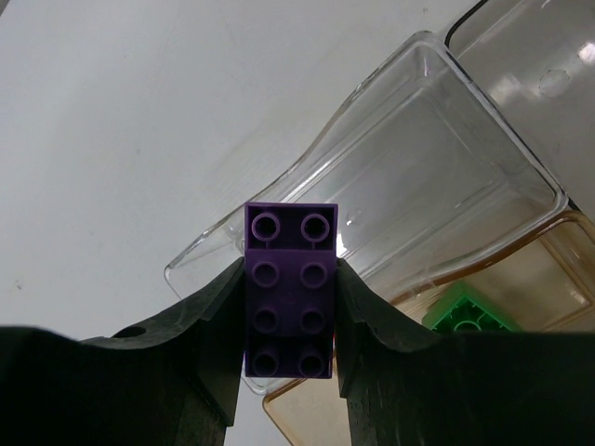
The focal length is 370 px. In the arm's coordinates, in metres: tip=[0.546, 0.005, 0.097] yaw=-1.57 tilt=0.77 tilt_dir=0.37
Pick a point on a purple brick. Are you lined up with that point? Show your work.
Purple brick: at (290, 237)
Where the gripper would land, going straight down: (291, 267)
Error right in the picture ≈ 0.005 m
Error up in the picture ≈ 0.015 m
Picture right, in the arm's axes = (cos(yaw), sin(yaw)) = (cos(-1.57), sin(-1.57)) = (0.001, -1.000)
Picture up, in the arm's axes = (-sin(yaw), cos(yaw)) = (1.000, 0.001)
Move = error right · picture right + error up · picture up = 0.005 · (0.001, -1.000) + 0.015 · (1.000, 0.001) = (0.015, -0.005) m
New position = tip + move = (0.546, 0.005) + (0.015, -0.005) = (0.561, 0.000) m
Length of the move = √(0.015² + (-0.005)²) = 0.016 m
Lined up (within 0.02 m)? 0.016 < 0.02, so yes
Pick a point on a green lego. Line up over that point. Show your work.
Green lego: at (463, 308)
Where the gripper would land, going straight down: (291, 267)
Error right in the picture ≈ 0.070 m
Error up in the picture ≈ -0.030 m
Picture right, in the arm's axes = (cos(yaw), sin(yaw)) = (cos(-1.57), sin(-1.57)) = (0.001, -1.000)
Picture up, in the arm's axes = (-sin(yaw), cos(yaw)) = (1.000, 0.001)
Move = error right · picture right + error up · picture up = 0.070 · (0.001, -1.000) + (-0.030) · (1.000, 0.001) = (-0.030, -0.070) m
New position = tip + move = (0.546, 0.005) + (-0.030, -0.070) = (0.516, -0.065) m
Length of the move = √((-0.030)² + (-0.070)²) = 0.076 m
Lined up before moving (within 0.02 m)? 0.076 ≥ 0.02, so no
